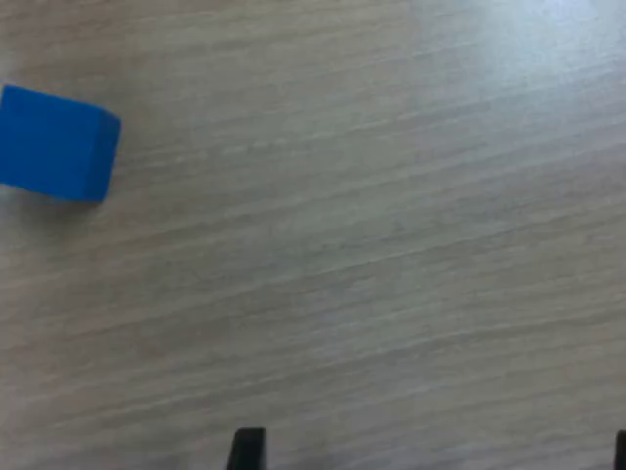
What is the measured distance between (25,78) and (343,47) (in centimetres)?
9.6

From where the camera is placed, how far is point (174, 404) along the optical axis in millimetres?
189

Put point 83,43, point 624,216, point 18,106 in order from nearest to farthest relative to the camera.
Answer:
point 18,106, point 83,43, point 624,216

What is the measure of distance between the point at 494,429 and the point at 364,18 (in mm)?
140

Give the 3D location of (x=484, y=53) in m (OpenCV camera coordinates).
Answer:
(0.055, -0.058, 0.192)

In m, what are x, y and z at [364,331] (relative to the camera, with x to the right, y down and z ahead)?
(0.017, 0.031, 0.193)

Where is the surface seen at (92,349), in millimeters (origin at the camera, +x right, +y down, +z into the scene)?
(-68, 35, 186)

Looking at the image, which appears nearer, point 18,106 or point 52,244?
point 18,106

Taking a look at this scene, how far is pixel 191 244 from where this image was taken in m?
0.19

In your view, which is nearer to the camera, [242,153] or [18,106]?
[18,106]

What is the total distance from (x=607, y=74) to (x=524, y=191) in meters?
0.05

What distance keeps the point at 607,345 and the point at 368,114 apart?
0.365 ft

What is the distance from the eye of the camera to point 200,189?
0.18 meters

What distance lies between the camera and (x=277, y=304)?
19.0 centimetres

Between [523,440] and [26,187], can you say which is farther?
[523,440]

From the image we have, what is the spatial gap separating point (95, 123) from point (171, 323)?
65 mm

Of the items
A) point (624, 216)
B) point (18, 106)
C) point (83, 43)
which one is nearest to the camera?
point (18, 106)

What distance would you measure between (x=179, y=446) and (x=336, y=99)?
0.12 m

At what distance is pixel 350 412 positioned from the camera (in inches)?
7.66

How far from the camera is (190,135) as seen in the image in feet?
0.60

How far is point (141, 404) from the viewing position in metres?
0.19

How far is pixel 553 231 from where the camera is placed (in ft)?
0.65

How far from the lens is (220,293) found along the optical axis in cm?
18.8
